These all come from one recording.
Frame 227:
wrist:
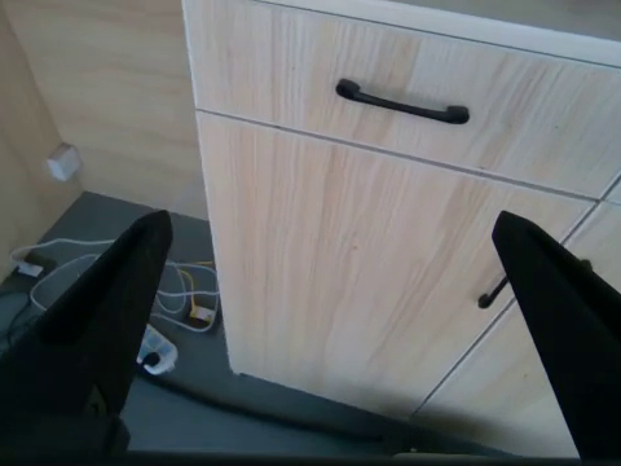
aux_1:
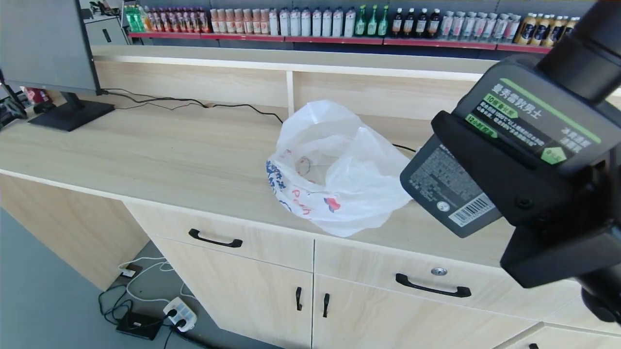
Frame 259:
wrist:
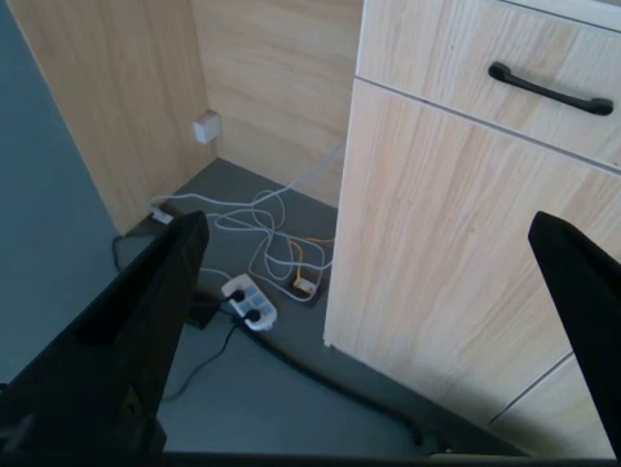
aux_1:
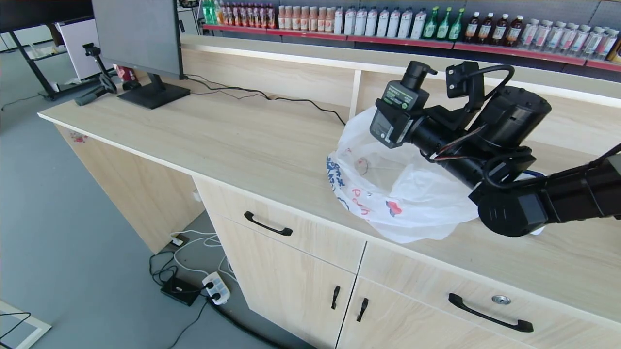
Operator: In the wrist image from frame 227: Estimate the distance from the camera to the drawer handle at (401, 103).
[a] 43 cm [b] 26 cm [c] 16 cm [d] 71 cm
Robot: [a] 43 cm
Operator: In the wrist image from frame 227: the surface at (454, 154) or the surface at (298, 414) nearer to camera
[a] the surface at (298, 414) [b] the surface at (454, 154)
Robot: [b] the surface at (454, 154)
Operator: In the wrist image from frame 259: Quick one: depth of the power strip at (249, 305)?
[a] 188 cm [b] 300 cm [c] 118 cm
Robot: [c] 118 cm
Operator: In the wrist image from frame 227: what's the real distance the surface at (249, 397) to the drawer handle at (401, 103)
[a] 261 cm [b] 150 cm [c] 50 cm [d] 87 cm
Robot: [d] 87 cm
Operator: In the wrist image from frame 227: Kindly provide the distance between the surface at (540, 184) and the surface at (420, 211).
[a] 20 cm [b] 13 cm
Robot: [b] 13 cm
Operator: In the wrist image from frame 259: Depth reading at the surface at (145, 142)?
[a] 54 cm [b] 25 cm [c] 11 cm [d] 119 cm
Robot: [d] 119 cm
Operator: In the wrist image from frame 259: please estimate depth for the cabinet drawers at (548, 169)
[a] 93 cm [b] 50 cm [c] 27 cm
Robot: [b] 50 cm
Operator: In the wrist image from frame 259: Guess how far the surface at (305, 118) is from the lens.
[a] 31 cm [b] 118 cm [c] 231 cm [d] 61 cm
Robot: [b] 118 cm
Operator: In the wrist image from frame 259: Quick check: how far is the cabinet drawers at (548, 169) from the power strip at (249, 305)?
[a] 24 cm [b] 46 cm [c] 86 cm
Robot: [c] 86 cm
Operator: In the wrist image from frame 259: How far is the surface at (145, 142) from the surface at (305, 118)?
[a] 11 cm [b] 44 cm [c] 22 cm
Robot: [b] 44 cm
